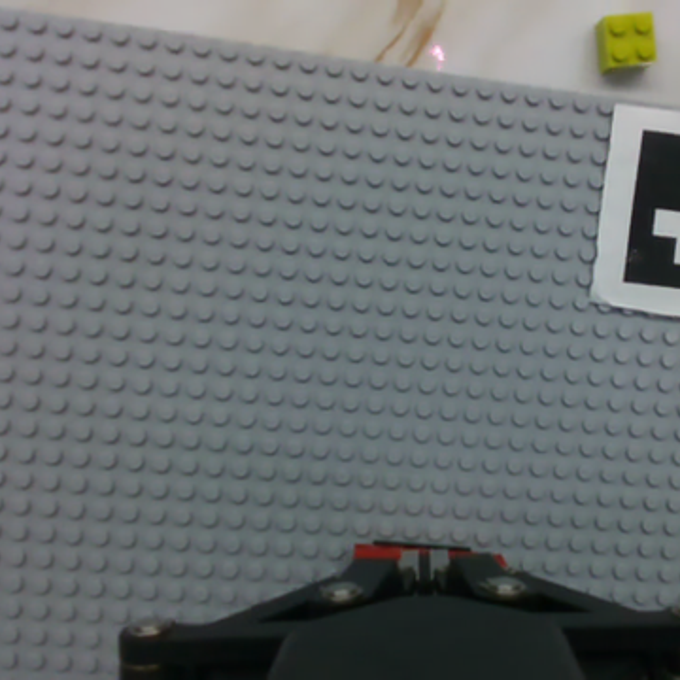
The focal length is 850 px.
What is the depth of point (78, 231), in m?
0.260
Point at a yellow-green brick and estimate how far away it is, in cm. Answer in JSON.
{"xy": [618, 48], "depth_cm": 26.6}
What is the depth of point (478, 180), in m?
0.273
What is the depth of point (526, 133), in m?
0.274
